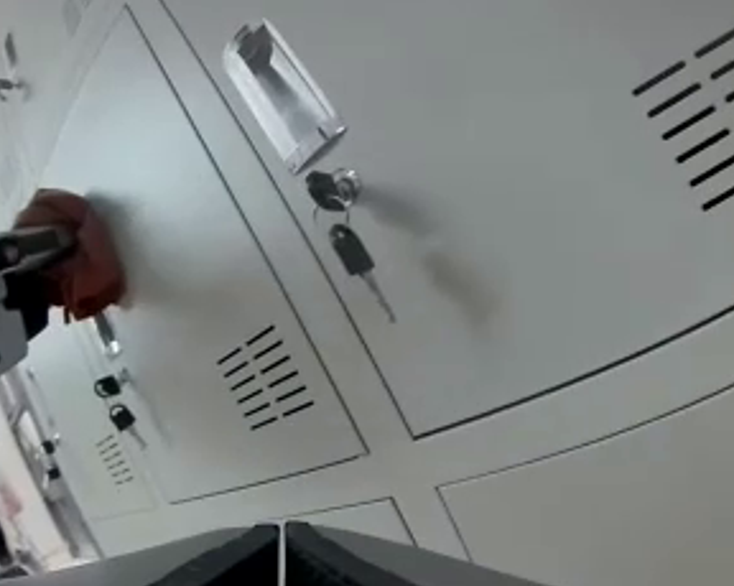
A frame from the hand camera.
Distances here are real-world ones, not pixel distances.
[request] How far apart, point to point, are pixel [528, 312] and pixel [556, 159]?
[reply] 68 millimetres.
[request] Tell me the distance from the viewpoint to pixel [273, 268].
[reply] 231 millimetres.
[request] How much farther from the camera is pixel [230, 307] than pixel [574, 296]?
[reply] 80 millimetres.
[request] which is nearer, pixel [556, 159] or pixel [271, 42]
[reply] Pixel [556, 159].
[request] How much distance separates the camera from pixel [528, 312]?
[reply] 178 millimetres.
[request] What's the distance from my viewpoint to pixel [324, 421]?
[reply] 230 millimetres.
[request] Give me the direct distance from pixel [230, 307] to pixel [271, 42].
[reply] 172 millimetres.
